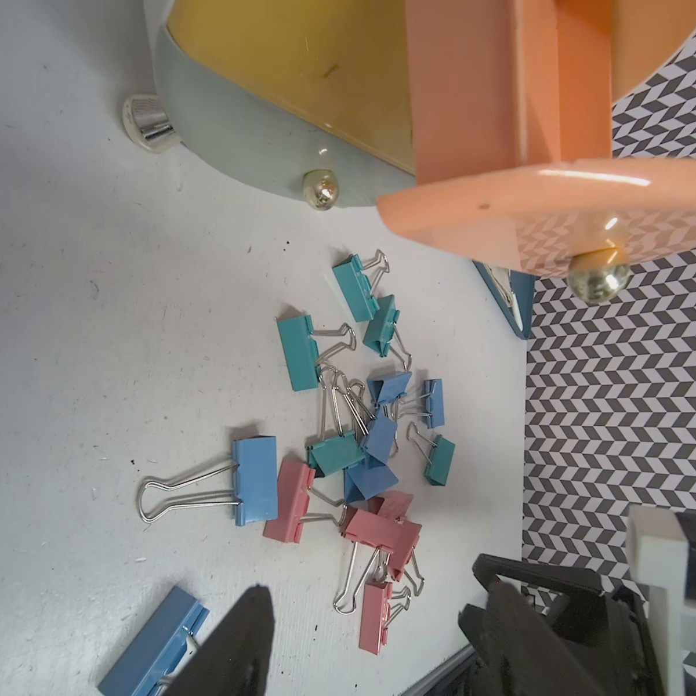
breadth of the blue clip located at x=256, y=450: 3 centimetres
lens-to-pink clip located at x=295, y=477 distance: 28 centimetres
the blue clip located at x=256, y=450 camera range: 25 centimetres
